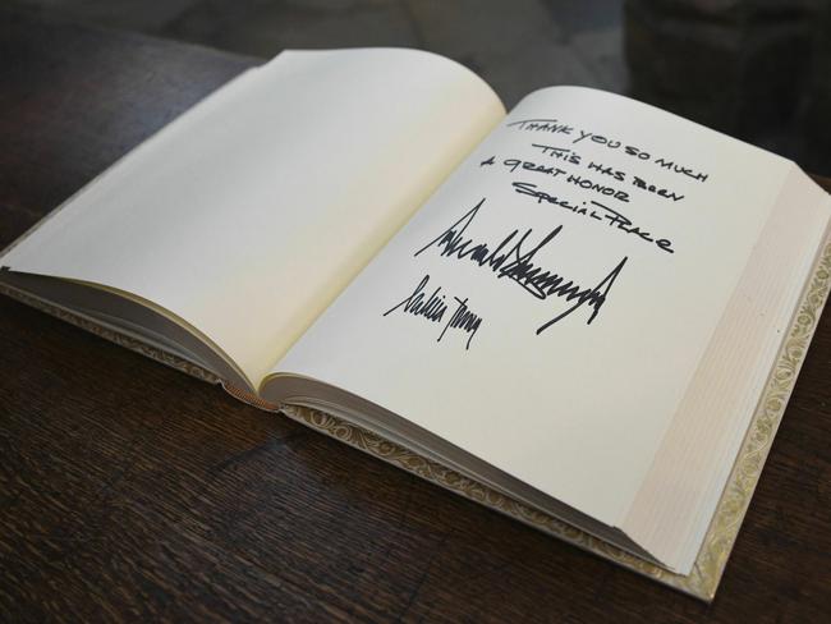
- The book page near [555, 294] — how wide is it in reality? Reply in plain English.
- I'd say 9.0 inches.
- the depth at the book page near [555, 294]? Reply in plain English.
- About 33.5 inches from the camera.
